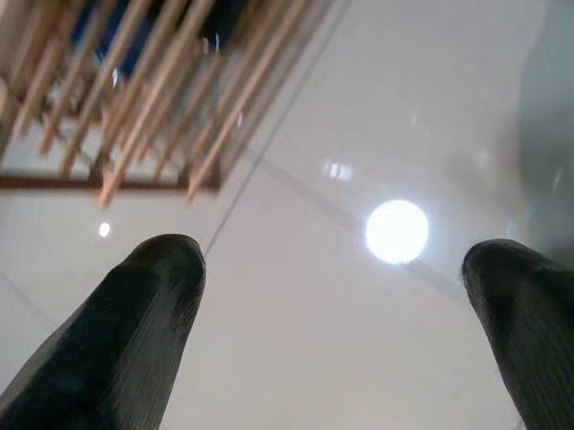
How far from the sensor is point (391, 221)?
0.65 m

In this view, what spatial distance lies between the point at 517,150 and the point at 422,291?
24.2 cm

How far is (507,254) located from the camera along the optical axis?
86 millimetres

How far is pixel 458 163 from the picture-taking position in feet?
1.99

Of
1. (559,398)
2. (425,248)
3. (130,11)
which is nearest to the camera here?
(559,398)

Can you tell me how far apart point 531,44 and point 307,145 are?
1.140ft

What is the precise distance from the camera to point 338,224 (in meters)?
0.69

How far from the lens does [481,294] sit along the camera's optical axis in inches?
3.62

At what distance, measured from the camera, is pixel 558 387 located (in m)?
0.07

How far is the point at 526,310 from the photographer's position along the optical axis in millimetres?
76

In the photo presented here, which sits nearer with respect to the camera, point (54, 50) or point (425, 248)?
point (54, 50)

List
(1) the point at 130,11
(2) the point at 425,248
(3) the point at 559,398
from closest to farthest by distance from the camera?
(3) the point at 559,398
(1) the point at 130,11
(2) the point at 425,248

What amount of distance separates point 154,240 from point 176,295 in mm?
16

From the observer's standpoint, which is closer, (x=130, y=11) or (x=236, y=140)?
(x=130, y=11)

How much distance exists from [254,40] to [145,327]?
0.68 metres

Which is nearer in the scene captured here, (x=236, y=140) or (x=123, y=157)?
(x=123, y=157)

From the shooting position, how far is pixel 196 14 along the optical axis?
457 mm

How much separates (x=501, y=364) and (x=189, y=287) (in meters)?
0.07

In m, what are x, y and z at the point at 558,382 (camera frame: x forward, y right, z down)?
(0.066, 0.044, 0.027)

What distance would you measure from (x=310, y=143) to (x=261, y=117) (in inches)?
3.81

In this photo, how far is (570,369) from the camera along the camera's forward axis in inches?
2.51

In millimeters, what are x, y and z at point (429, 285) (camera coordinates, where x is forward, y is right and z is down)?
(629, 214, 107)

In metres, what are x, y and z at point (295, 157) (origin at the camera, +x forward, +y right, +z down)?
(0.706, 0.015, -0.094)
